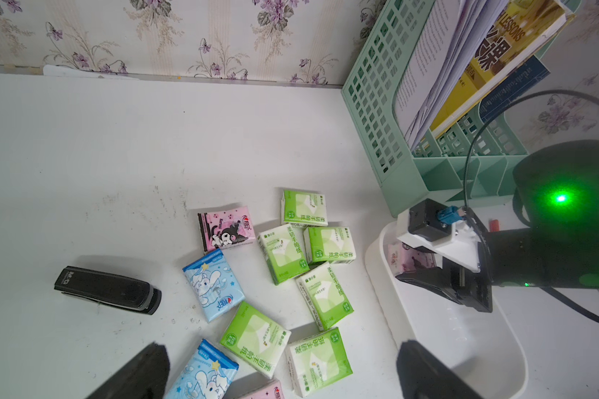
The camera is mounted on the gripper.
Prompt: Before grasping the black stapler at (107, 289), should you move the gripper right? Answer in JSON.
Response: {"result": false}

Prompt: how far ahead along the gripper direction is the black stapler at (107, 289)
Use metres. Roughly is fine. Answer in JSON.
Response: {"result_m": 0.15}

